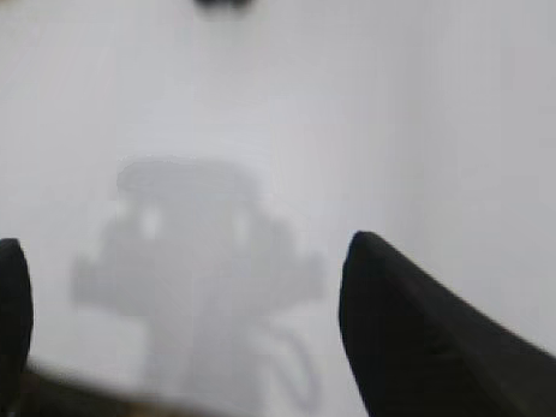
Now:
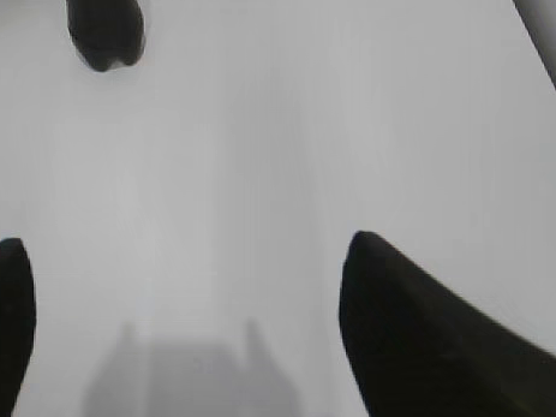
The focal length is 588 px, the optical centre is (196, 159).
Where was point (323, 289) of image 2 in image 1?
out of view
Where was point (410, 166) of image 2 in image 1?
hidden
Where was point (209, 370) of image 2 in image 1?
out of view
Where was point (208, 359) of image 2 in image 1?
out of view
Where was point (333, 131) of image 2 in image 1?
hidden
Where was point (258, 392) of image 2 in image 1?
out of view
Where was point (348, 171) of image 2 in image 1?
hidden
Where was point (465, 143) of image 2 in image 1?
out of view
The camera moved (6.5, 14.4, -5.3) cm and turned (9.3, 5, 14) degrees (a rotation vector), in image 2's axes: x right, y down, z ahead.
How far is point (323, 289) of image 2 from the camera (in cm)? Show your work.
In image 1: out of view, so can't triangulate
Depth ≈ 36.9 cm
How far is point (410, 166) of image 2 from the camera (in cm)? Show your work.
In image 1: hidden, so can't triangulate
Depth ≈ 42.1 cm
